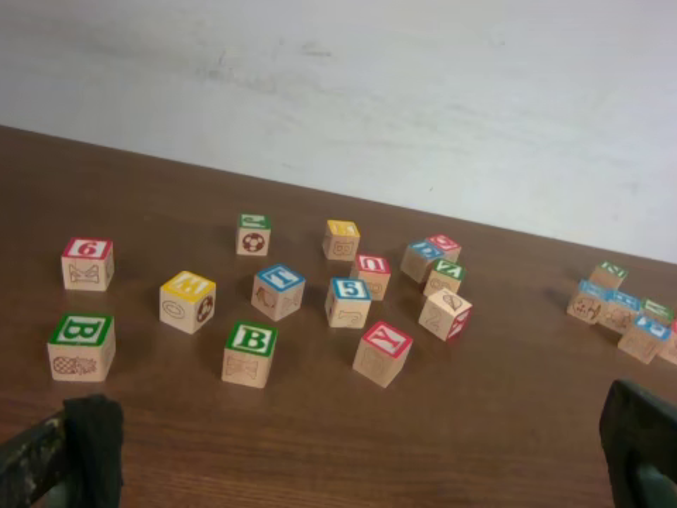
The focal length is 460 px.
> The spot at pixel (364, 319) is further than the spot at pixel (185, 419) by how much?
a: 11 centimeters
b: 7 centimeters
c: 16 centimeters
a
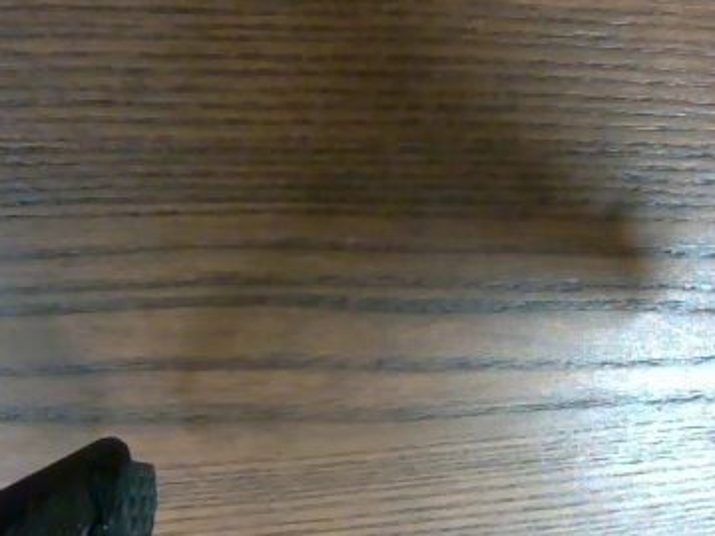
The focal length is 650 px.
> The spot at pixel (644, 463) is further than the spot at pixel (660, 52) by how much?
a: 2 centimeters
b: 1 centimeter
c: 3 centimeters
c
